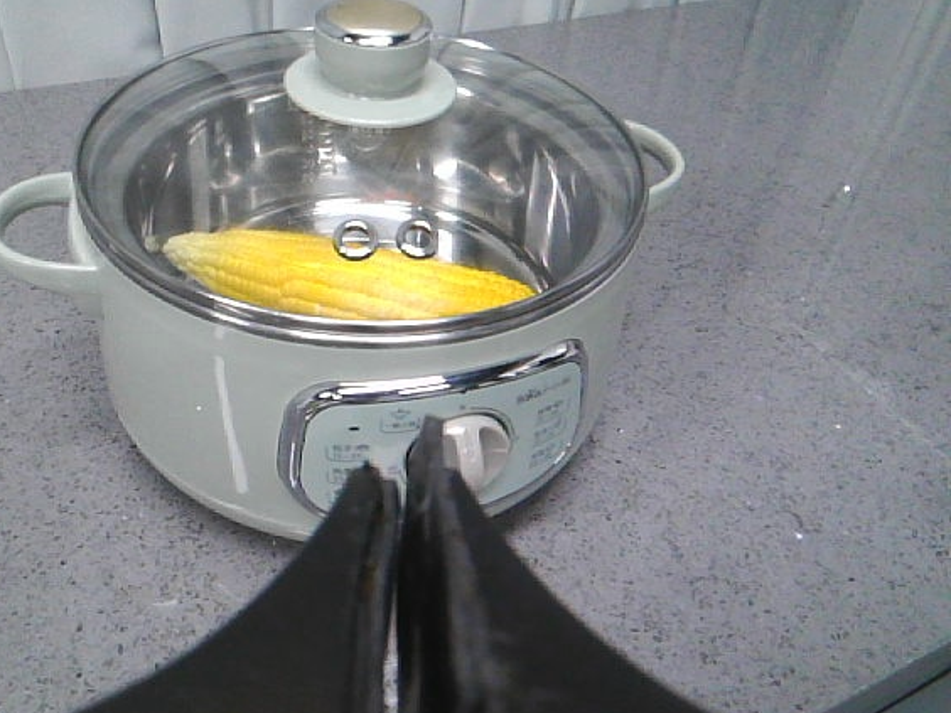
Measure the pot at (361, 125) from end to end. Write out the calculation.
Actual size ≈ 23.8 cm
Edges: (80, 146), (601, 397)
Apparent size = √((601 - 80)² + (397 - 146)²) = 578 px
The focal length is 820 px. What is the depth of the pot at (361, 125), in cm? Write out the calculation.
Depth = focal length × actual size / apparent size = 820 × 23.8 / 578 = 33.8 cm
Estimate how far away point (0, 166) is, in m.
0.578
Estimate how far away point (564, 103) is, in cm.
39.5
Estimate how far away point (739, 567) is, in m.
0.368
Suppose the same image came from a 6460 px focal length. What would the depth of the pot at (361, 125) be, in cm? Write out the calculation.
Depth = focal length × actual size / apparent size = 6460 × 23.8 / 578 = 266.0 cm
